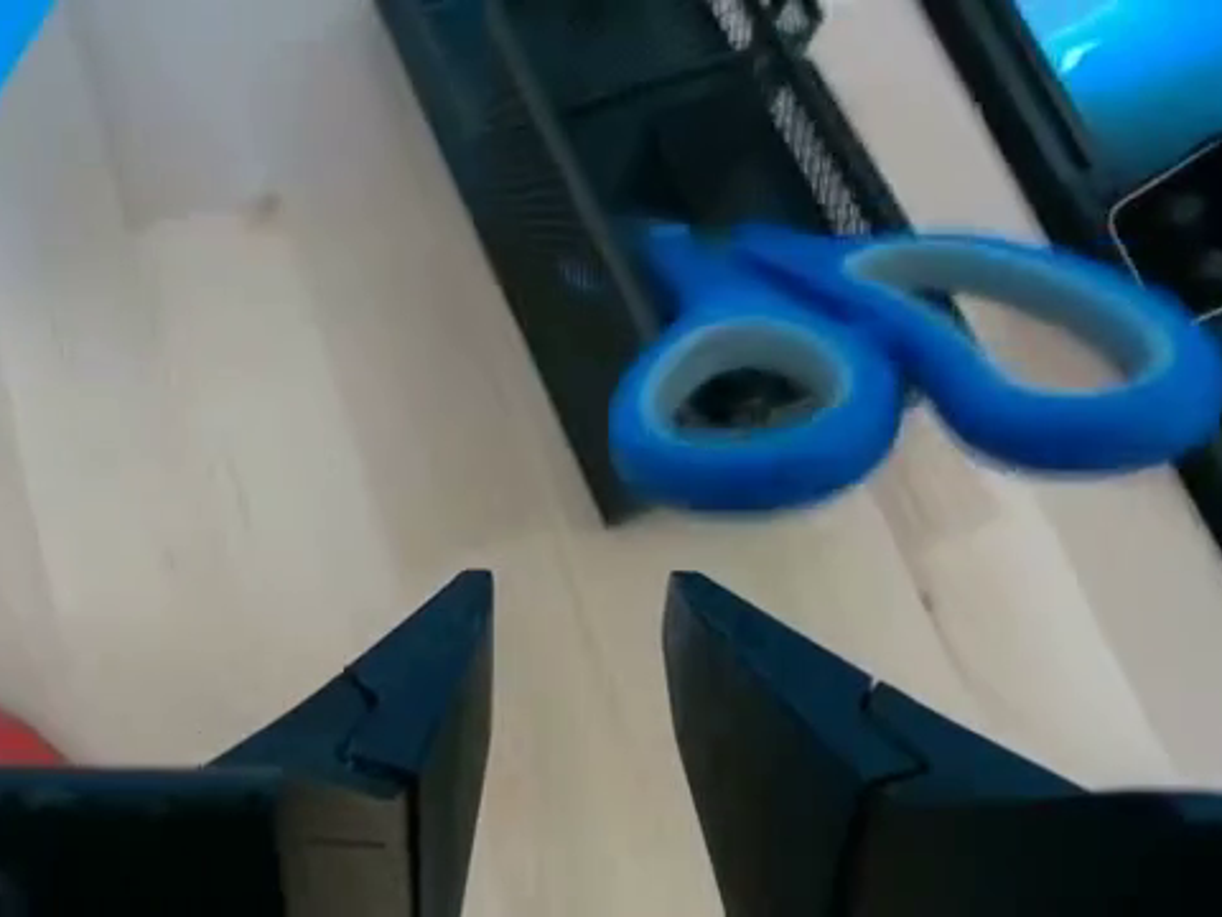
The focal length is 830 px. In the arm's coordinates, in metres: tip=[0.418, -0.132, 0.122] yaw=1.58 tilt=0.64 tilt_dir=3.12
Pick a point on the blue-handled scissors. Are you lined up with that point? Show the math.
Blue-handled scissors: pixel (805, 309)
Where the gripper would land, going straight down: (520, 665)
Error right in the image ≈ 0.035 m
Error up in the image ≈ 0.044 m
Image right, in the arm's axes = (cos(yaw), sin(yaw)) = (cos(1.58), sin(1.58)) = (-0.009, 1.000)
Image up, in the arm's axes = (-sin(yaw), cos(yaw)) = (-1.000, -0.009)
Move = error right × image right + error up × image up = 0.035 × (-0.009, 1.000) + 0.044 × (-1.000, -0.009) = (-0.044, 0.035) m
New position = tip + move = (0.418, -0.132) + (-0.044, 0.035) = (0.374, -0.097) m
Length of the move = √((-0.044)² + 0.035²) = 0.056 m
Lined up (within 0.02 m)? 0.056 ≥ 0.02, so no
